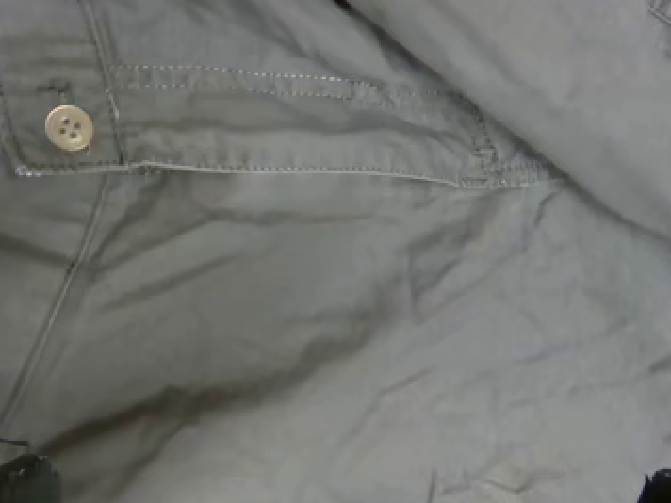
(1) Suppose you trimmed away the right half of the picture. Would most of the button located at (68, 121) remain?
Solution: yes
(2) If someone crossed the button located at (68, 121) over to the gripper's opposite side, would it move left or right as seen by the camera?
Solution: right
